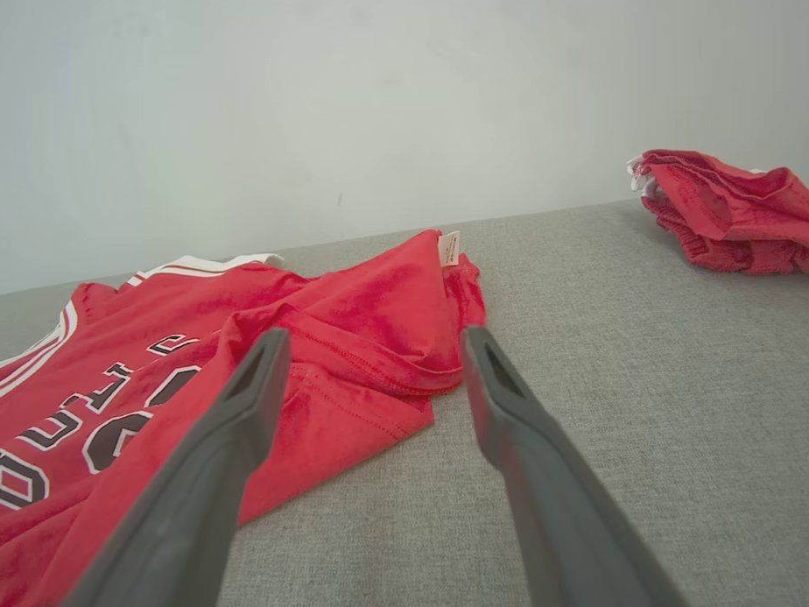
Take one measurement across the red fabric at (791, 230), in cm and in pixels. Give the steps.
Physical size ≈ 5.6 cm
Endpoints: (784, 273), (801, 182)
Apparent size = √((801 − 784)² + (273 − 182)²) = 93 px
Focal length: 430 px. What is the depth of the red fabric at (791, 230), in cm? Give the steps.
Distance = focal length × physical size / apparent size = 430 × 5.6 / 93 = 25.9 cm
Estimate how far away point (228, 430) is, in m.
0.078
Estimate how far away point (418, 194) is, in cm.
58.6
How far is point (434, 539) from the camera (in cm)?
17.8
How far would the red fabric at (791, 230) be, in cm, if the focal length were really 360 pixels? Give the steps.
Distance = focal length × physical size / apparent size = 360 × 5.6 / 93 = 21.7 cm
